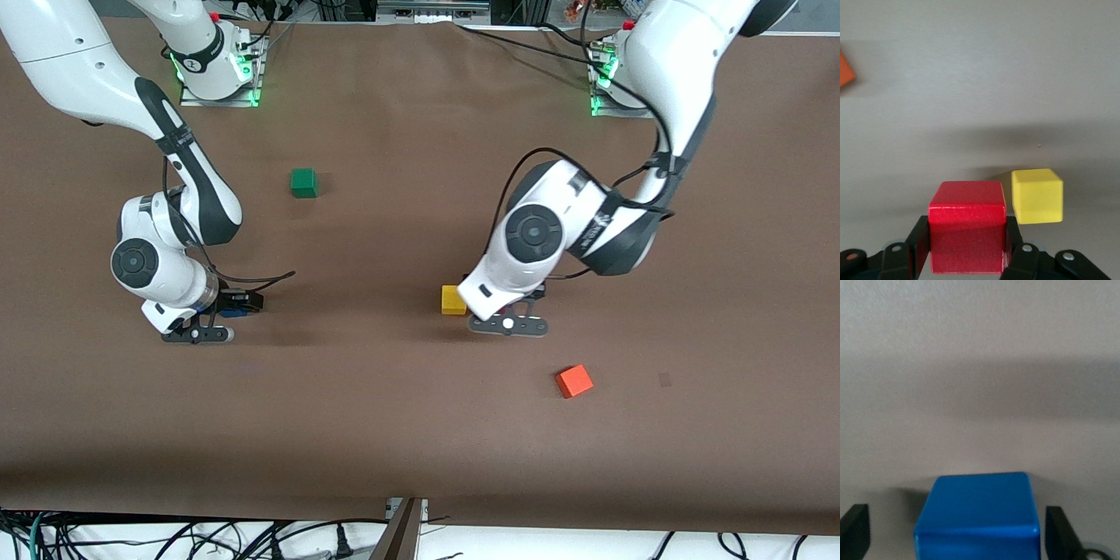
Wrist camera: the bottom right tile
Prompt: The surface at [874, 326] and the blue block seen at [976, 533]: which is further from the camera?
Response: It's the surface at [874, 326].

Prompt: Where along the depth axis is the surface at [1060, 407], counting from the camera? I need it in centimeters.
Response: 15.6 centimetres or so.

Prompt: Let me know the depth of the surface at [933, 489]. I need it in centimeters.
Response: Estimated at 15.7 centimetres.

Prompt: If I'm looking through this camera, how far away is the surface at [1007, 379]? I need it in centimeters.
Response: The camera is 15.4 centimetres from the surface at [1007, 379].

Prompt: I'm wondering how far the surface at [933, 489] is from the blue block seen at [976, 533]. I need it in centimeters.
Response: ~4.2 centimetres

